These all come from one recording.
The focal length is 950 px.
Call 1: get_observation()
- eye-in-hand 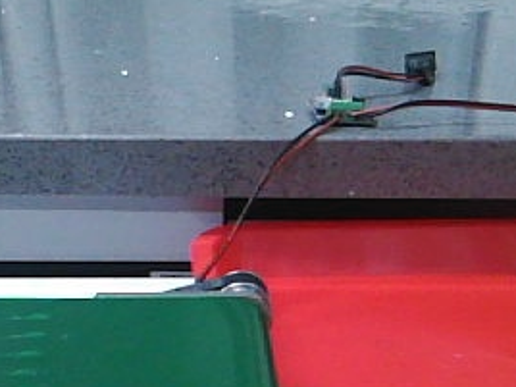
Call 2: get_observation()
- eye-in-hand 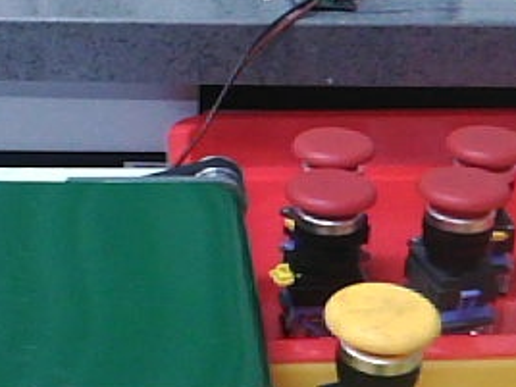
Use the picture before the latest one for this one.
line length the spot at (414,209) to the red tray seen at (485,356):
12.2 centimetres
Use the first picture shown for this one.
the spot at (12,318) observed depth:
40.0 centimetres
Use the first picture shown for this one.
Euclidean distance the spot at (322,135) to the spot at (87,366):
25.2 centimetres
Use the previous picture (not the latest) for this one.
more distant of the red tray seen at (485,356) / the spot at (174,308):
the red tray seen at (485,356)
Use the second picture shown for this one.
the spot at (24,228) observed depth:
37.6 centimetres
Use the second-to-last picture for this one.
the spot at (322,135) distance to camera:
57.2 centimetres
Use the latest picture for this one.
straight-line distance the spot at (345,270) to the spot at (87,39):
22.8 centimetres
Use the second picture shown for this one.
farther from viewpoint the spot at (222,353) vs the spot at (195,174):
the spot at (195,174)
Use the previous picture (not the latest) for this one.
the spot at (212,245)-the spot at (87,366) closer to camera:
the spot at (87,366)
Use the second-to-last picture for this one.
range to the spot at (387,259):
60.1 centimetres
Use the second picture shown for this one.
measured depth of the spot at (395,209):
55.5 centimetres
